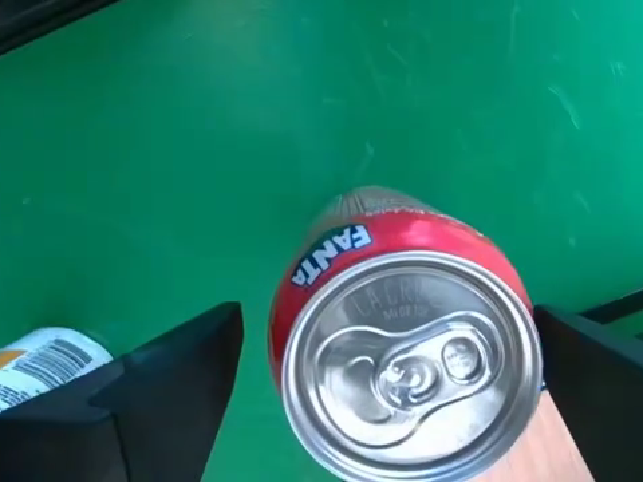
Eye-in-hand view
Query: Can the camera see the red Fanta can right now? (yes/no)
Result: Yes.
